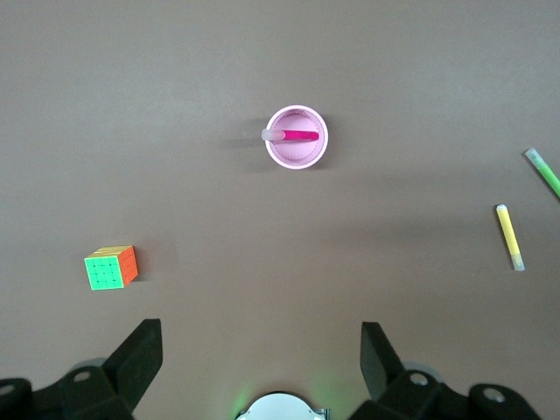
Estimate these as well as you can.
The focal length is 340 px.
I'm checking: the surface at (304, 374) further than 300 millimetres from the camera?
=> yep
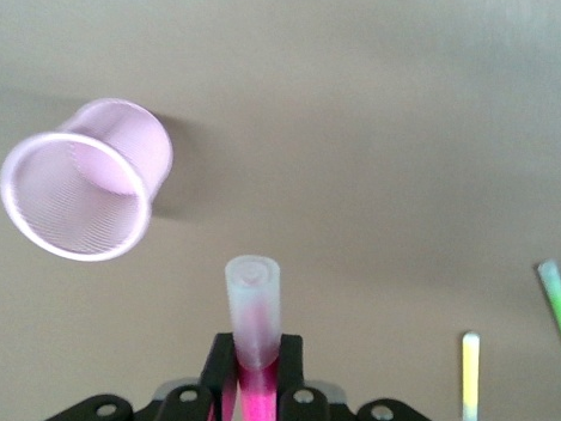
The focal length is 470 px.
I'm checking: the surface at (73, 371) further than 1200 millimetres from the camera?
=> nope
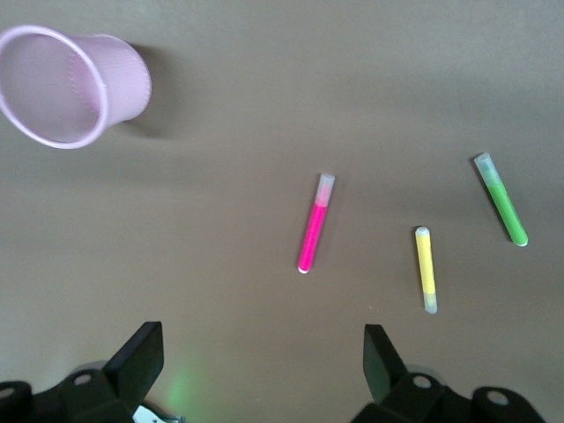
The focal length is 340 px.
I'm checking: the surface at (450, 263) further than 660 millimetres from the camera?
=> nope
